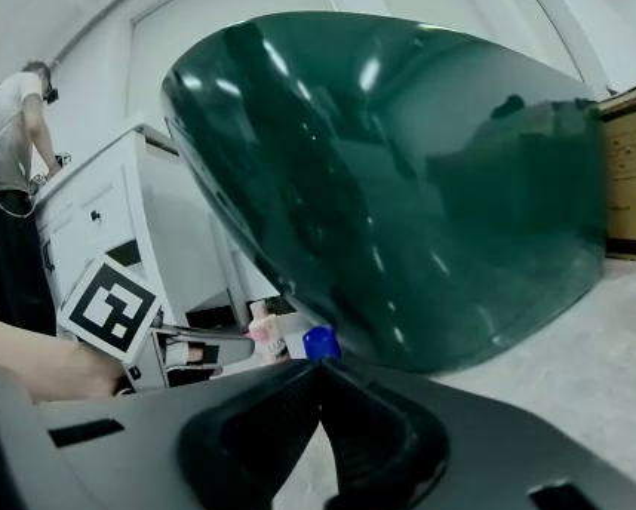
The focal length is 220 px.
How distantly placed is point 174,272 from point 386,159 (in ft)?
2.116

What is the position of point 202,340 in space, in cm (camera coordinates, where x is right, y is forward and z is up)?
(-10.7, 19.0, -8.0)

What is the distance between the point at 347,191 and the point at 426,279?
16.5 cm

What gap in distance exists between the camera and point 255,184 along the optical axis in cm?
30.1

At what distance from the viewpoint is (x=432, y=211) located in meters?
0.261

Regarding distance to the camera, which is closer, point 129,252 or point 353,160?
point 353,160

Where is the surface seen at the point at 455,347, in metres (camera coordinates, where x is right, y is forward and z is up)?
(0.241, 0.343, -0.165)

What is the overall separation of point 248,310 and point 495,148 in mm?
1017

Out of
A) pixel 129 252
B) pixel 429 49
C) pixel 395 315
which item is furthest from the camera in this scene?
pixel 129 252

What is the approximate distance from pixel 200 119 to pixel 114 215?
478mm

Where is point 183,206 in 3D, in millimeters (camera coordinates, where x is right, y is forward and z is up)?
(-487, 730, 170)

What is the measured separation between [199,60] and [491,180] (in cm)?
43.9

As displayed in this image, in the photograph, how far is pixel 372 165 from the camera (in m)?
0.245

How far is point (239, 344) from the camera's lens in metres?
0.217

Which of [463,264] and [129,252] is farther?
[129,252]

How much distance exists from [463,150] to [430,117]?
0.195ft

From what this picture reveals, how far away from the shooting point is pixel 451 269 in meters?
0.289

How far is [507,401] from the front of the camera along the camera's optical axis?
0.248m

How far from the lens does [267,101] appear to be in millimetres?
235

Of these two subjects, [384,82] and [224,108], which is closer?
[384,82]

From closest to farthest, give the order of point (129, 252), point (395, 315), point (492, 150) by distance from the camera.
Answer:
point (492, 150) → point (395, 315) → point (129, 252)

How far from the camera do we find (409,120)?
228mm

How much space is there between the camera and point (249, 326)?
0.409 meters
